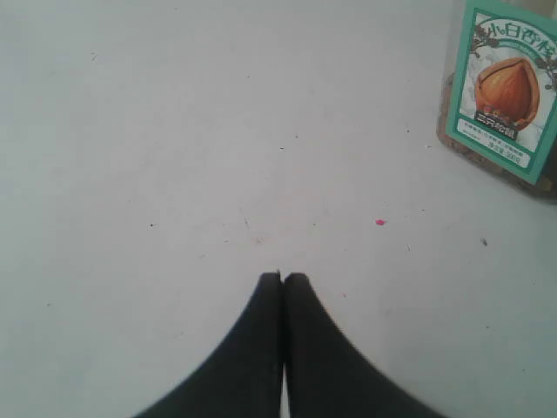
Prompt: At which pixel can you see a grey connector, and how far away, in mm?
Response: This photo doesn't show any grey connector.

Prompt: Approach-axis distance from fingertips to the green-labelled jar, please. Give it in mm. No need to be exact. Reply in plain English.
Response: 113 millimetres from the fingertips.

